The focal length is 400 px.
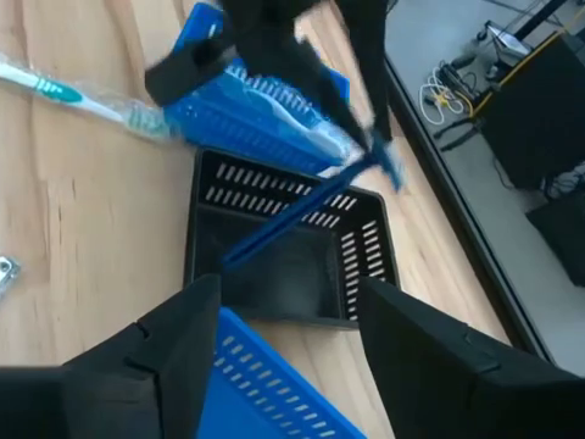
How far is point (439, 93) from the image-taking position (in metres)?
2.345

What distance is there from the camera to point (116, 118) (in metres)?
0.299

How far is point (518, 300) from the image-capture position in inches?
16.03

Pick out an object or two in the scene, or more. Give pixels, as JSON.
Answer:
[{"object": "blue razor", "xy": [293, 211]}]

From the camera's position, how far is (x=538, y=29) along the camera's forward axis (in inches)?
126.87

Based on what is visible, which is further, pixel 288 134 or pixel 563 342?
pixel 563 342

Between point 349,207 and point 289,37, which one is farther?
point 349,207

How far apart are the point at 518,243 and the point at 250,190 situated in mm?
2124

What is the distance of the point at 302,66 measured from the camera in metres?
0.195

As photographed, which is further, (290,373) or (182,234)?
(182,234)

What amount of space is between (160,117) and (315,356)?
220mm

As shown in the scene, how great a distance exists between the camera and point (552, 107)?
78.58 inches

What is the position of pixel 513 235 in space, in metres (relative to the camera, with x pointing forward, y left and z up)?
(2.083, -1.109, -0.083)

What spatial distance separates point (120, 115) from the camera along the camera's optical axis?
30.2cm

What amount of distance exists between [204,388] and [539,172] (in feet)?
8.170

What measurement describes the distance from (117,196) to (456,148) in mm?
2217

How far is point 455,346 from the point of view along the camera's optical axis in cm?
6.8

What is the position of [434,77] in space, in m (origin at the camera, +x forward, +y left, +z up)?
(2.452, -0.847, 0.853)
